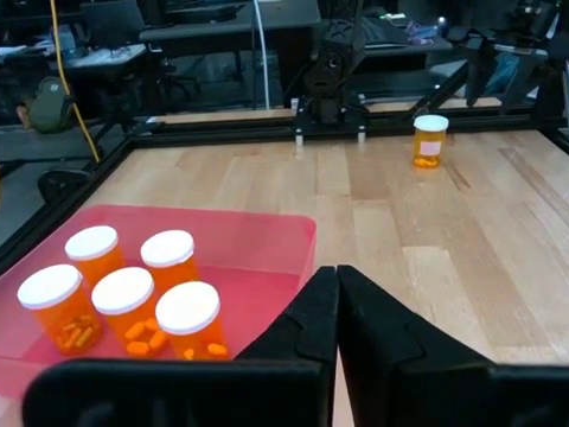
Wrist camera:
distance camera the pill bottle near (52, 295)
Reply in plain English.
Somewhere near 0.30 meters.

How long is the pill bottle near (52, 295) from one end to the other? Reply in plain English.
I'd put the pill bottle near (52, 295) at 0.08 meters.

